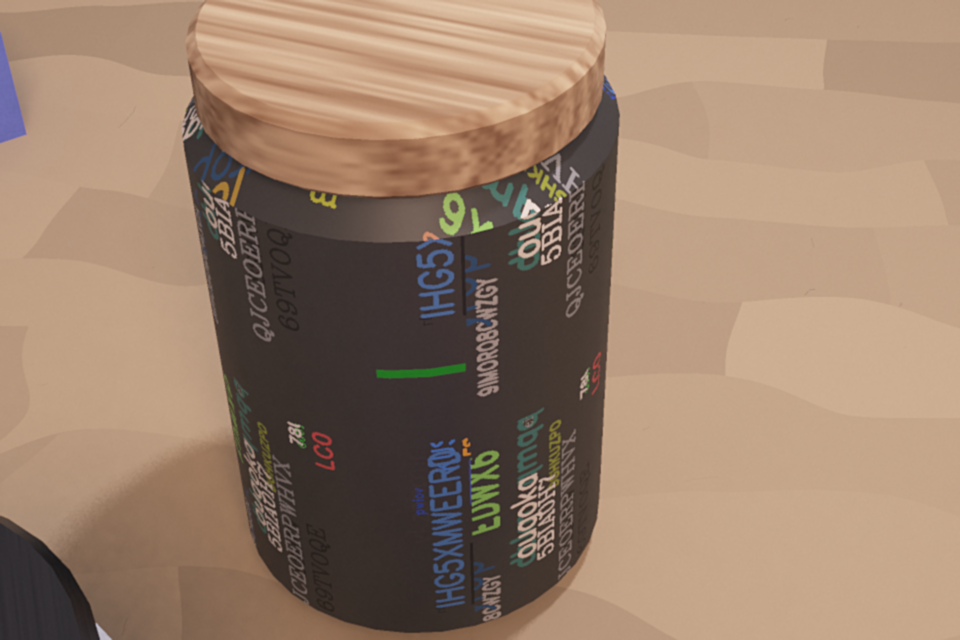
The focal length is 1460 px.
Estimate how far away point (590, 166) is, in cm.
25.7
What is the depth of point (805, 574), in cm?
32.7
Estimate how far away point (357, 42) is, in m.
0.253
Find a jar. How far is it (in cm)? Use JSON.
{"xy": [409, 291], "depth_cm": 24.9}
